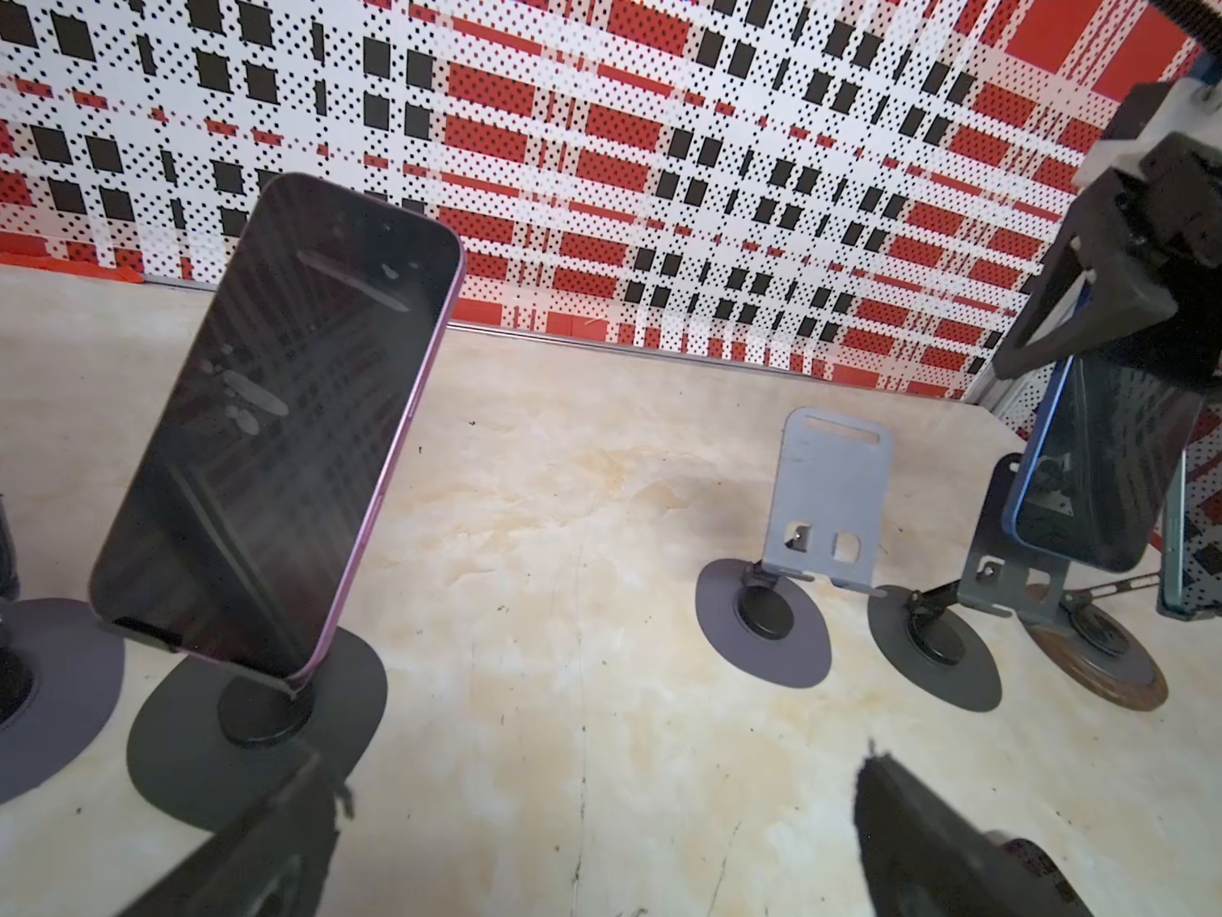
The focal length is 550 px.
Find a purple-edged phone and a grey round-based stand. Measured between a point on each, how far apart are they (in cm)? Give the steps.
Purple-edged phone: at (242, 523), depth ≈ 16.8 cm
Grey round-based stand: at (199, 776), depth ≈ 19.4 cm
Gap in the image plane ≈ 9.2 cm
Depth gap = 19.4 - 16.8 = 2.6 cm
Straight-line distance = √(gap in the image plane² + depth gap²) = √(9.2² + 2.6²) = 9.6 cm
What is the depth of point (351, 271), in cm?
18.1
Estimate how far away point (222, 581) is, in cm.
16.5
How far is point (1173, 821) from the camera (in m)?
0.290
